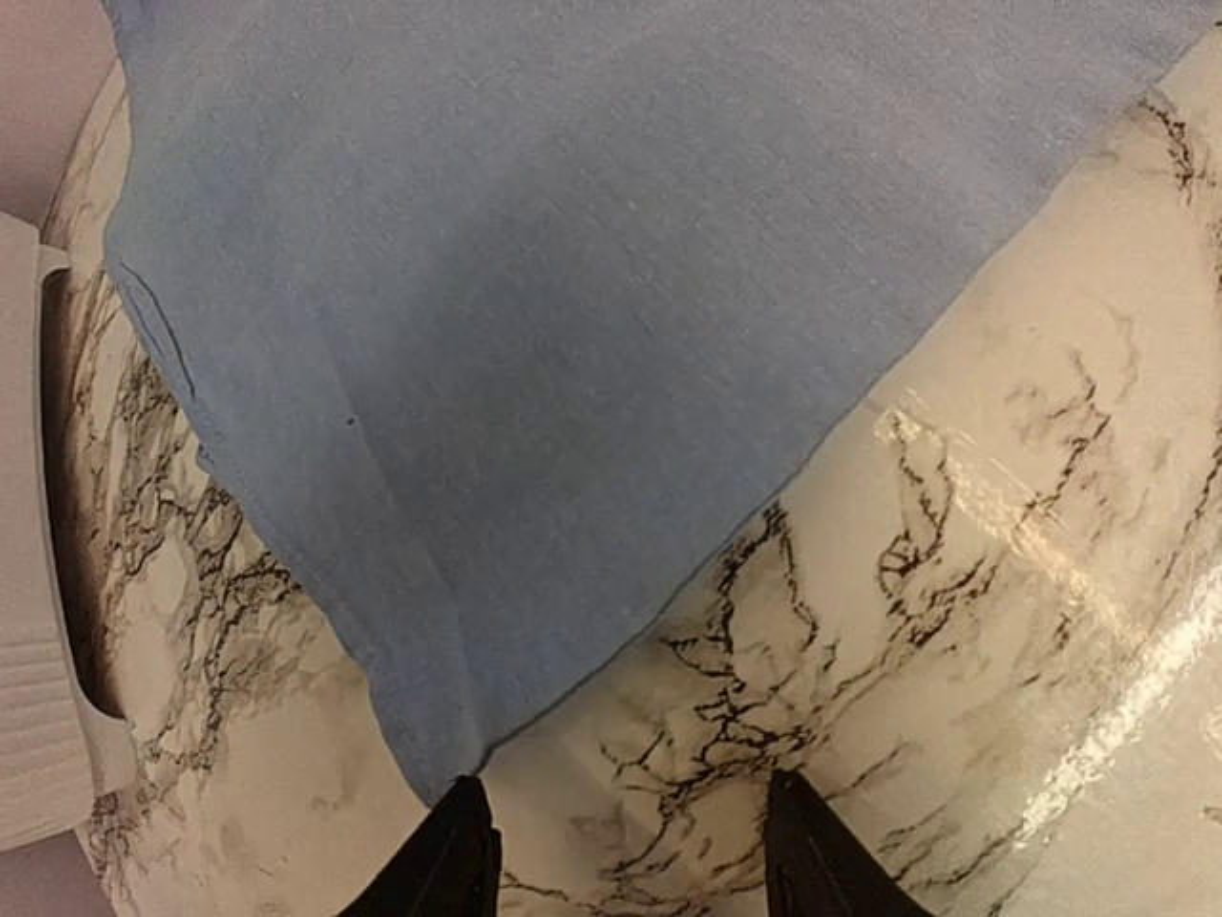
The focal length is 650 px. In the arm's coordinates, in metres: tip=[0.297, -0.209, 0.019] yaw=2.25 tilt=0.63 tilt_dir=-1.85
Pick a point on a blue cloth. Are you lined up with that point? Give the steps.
Blue cloth: at (506, 287)
Going straight down, the gripper lands at: (659, 777)
Offset right in the image ≈ -0.027 m
Offset up in the image ≈ 0.090 m
Image right, in the arm's axes = (cos(yaw), sin(yaw)) = (cos(2.25), sin(2.25)) = (-0.628, 0.778)
Image up, in the arm's axes = (-sin(yaw), cos(yaw)) = (-0.778, -0.628)
Move = offset right × image right + offset up × image up = -0.027 × (-0.628, 0.778) + 0.090 × (-0.778, -0.628) = (-0.053, -0.078) m
New position = tip + move = (0.297, -0.209) + (-0.053, -0.078) = (0.244, -0.287) m
Distance to move = √((-0.053)² + (-0.078)²) = 0.094 m
Lined up (within 0.02 m)? 0.094 ≥ 0.02, so no
